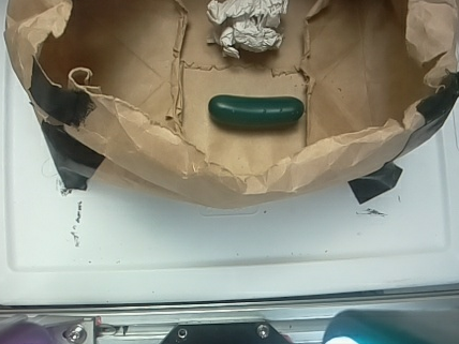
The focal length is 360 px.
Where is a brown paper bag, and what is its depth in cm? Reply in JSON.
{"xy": [115, 63], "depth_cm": 30.2}
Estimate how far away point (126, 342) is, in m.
0.304
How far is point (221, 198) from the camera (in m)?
0.205
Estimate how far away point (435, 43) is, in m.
0.191
